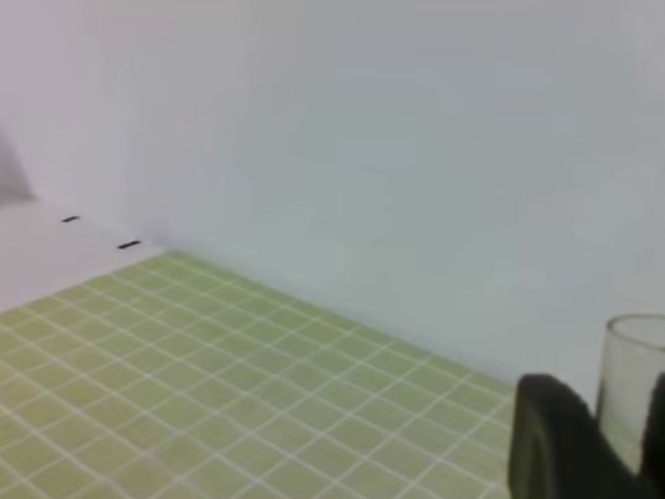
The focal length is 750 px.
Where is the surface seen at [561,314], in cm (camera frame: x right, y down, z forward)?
(20.4, 5.8, 67.6)

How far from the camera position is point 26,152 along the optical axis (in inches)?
44.57

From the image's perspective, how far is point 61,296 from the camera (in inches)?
33.67

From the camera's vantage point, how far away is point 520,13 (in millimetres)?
616

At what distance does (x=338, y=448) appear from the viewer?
616mm

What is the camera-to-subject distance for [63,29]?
988 millimetres

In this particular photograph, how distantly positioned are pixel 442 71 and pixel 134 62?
423mm

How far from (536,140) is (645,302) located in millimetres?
160

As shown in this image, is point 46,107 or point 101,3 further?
point 46,107

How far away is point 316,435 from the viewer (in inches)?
24.86

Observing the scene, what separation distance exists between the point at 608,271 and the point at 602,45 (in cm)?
18.2

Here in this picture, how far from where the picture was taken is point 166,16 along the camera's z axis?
86.4cm

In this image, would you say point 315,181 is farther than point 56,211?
No

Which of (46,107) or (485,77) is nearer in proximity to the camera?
(485,77)

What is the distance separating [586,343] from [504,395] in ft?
0.295

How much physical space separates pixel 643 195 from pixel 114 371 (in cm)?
48.8

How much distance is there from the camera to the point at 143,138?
0.957 metres

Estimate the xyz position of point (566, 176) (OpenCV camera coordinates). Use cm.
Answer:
(19.4, -6.0, 63.4)

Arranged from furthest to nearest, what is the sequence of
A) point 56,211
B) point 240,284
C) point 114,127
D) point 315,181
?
point 56,211 → point 114,127 → point 240,284 → point 315,181

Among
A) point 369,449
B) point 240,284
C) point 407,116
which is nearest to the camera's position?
point 369,449

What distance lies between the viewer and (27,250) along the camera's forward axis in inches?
38.42

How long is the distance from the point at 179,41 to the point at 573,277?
50.5cm

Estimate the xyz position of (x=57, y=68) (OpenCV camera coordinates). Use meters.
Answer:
(-0.368, -0.241, 1.022)
